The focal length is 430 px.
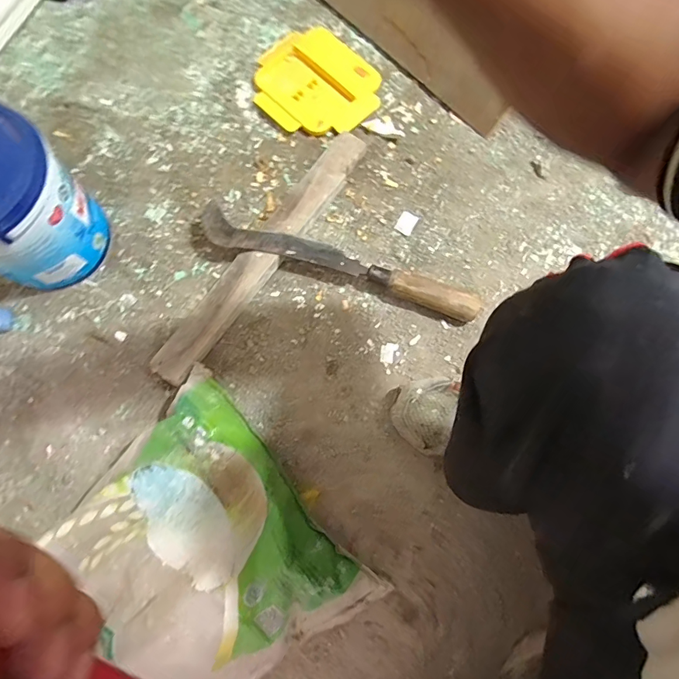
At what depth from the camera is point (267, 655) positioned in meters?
0.51

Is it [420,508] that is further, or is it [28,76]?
[28,76]

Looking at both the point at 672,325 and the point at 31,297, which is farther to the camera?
the point at 31,297

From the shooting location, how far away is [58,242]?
56.6 centimetres

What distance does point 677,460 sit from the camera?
0.15m

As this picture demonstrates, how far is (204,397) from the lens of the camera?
0.57 meters

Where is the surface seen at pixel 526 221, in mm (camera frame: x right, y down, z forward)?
(297, -187, 679)

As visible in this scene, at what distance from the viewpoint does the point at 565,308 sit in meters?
0.19

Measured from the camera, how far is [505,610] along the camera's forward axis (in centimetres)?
56.4

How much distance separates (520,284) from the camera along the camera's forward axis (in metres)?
0.66

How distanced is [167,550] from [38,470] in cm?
25.8

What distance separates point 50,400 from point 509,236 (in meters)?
0.73

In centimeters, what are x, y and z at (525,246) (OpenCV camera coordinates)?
(28.9, -14.4, 66.7)

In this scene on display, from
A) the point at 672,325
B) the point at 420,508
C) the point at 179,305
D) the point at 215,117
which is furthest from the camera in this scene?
the point at 215,117

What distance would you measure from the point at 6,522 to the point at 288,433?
0.40 metres

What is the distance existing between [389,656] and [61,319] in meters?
0.66

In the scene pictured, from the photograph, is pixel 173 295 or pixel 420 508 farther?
pixel 173 295

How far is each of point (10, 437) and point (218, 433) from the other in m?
0.33

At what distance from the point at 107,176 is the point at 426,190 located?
1.692 ft

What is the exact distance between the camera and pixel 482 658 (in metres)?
0.55

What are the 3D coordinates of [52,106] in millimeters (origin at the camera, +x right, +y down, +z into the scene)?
(-482, -393, 721)

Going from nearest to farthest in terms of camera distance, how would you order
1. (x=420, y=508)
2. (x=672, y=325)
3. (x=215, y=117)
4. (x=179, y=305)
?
(x=672, y=325) → (x=420, y=508) → (x=179, y=305) → (x=215, y=117)

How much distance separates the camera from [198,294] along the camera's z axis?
65.2cm
